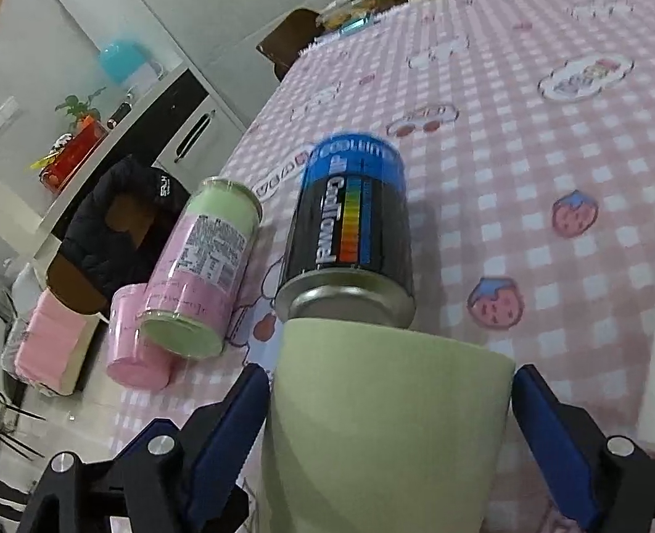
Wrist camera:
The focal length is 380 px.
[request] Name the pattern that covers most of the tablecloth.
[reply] checked gingham
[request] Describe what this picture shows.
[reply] A gripper with two dark fingers is around a pale green cup on a checked tablecloth, with two cans and a pink cup nearby and a cabinet in the background.
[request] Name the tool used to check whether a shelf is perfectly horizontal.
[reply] a spirit level
[request] How far is point <254, 266> away from the pale green cup near <378, 479>? Report lengths in mm. Number only.
[reply] 245
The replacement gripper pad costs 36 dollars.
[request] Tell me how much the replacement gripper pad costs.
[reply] The replacement gripper pad costs 36 dollars.
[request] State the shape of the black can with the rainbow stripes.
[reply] cylindrical
